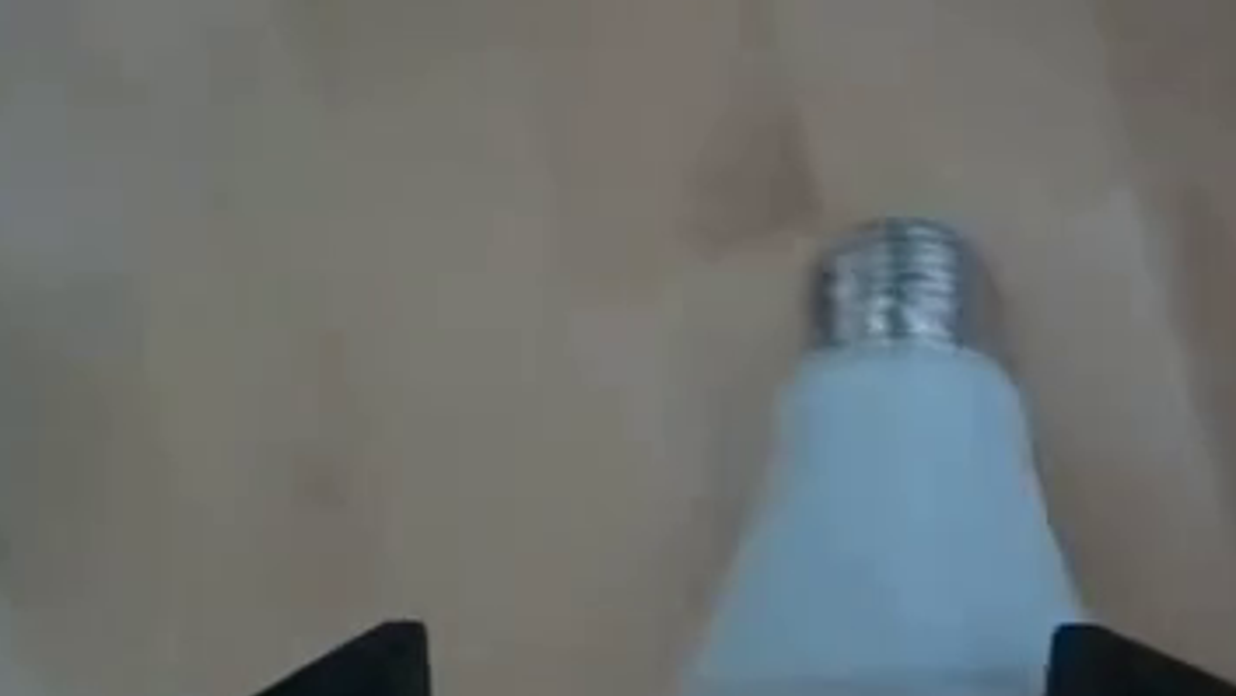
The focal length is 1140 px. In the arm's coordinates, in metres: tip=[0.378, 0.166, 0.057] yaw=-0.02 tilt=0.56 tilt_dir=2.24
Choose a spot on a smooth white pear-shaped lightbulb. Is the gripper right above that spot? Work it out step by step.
Smooth white pear-shaped lightbulb: pixel (884, 613)
Going straight down, the gripper lands at: (845, 618)
Offset right in the picture ~ 0.005 m
Offset up in the picture ~ 0.001 m
Picture right, in the arm's axes = (cos(yaw), sin(yaw)) = (cos(-0.02), sin(-0.02)) = (1.000, -0.020)
Picture up, in the arm's axes = (-sin(yaw), cos(yaw)) = (0.020, 1.000)
Move = offset right * picture right + offset up * picture up = 0.005 * (1.000, -0.020) + 0.001 * (0.020, 1.000) = (0.005, 0.001) m
New position = tip + move = (0.378, 0.166) + (0.005, 0.001) = (0.383, 0.167) m
Distance to move = sqrt(0.005**2 + 0.001**2) = 0.005 m
Lined up (within 0.02 m)? 0.005 < 0.02, so yes
